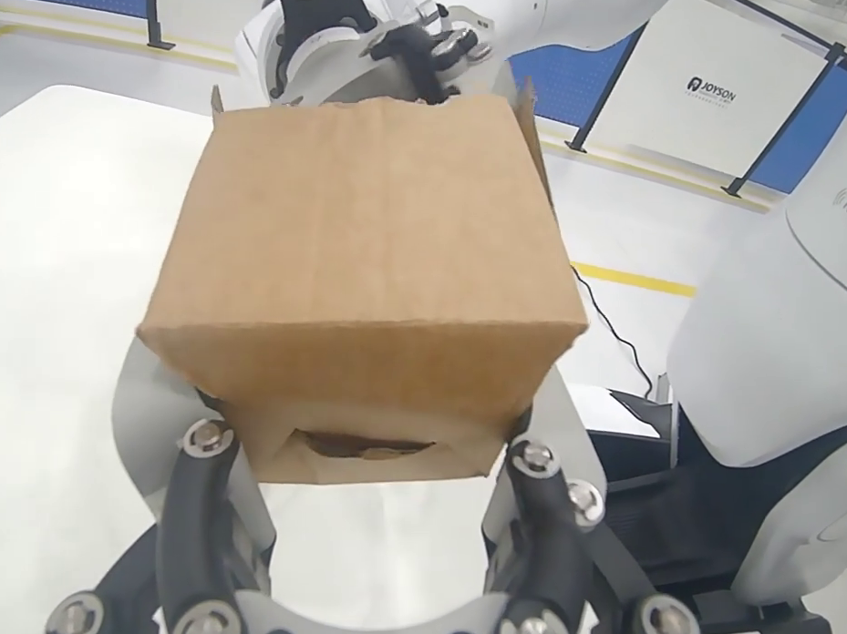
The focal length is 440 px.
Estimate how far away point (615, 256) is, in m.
2.063
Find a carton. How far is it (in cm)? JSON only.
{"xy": [364, 239], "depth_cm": 8.4}
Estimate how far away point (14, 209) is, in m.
0.392
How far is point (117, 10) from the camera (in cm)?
249.3
